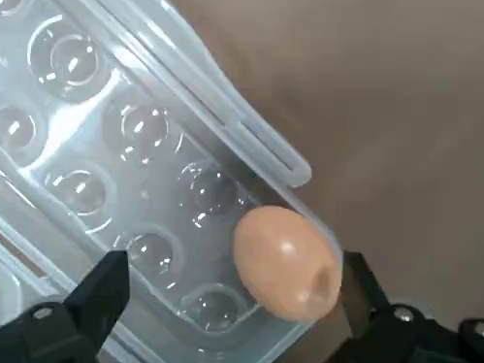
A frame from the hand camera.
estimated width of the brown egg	5 cm
